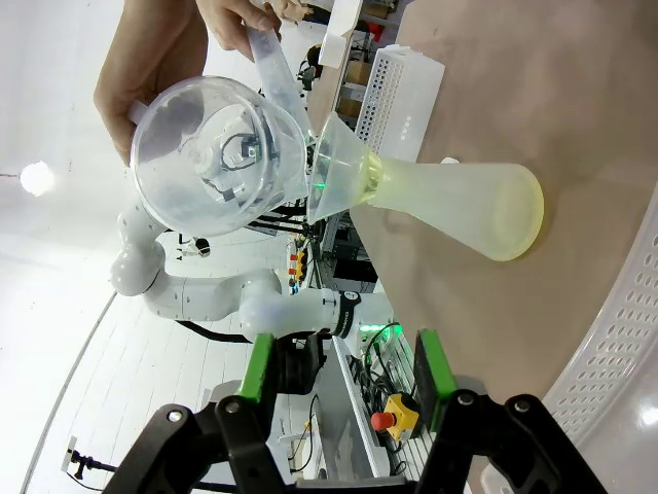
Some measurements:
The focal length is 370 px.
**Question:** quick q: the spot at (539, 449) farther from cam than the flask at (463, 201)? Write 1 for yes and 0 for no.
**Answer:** 0

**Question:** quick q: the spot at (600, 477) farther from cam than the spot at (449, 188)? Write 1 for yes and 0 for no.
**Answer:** 0

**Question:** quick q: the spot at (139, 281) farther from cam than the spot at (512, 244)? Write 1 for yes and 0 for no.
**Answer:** 1

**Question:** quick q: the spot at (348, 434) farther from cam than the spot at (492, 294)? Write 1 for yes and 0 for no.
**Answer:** 1

